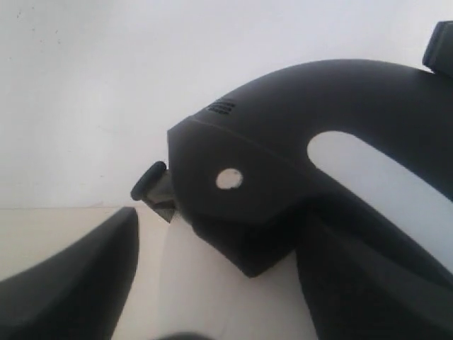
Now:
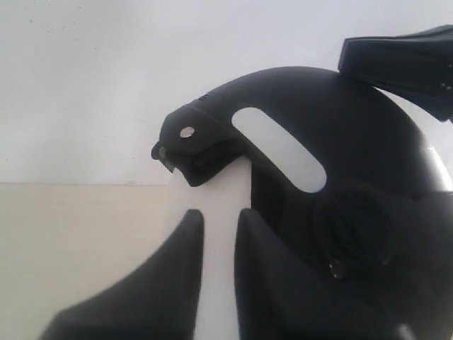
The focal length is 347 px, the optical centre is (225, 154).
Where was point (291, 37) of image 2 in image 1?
[280, 28]
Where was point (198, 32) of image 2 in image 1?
[176, 18]
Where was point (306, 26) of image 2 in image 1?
[297, 17]
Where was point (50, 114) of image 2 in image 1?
out of view
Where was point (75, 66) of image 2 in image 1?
[21, 55]
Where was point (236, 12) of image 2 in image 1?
out of view
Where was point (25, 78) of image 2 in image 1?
out of view
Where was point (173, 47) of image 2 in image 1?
[145, 35]
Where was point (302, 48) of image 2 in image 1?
[291, 42]
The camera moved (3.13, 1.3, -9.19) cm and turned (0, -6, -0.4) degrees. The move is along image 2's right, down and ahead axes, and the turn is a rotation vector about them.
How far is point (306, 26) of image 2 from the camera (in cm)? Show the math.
In image 1: (297, 17)
Lens distortion: small
Corrected for the turn = (297, 17) rotated by (0, 6, 0.4) degrees = (337, 14)
Parallax in x = 337 - 306 = 31 px
Pixels from centre = 337 - 225 = 112 px
Depth = (focal length * move right - pixels from centre * move ahead) / parallax = (347 * 3.13 - 112 * (-9.19)) / 31 = (1086.11 - (-1029.28)) / 31 = 2115.39 / 31 = 68.2 cm
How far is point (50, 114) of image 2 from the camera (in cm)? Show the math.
In image 1: out of view, so can't triangulate
Depth ~ 59.6 cm
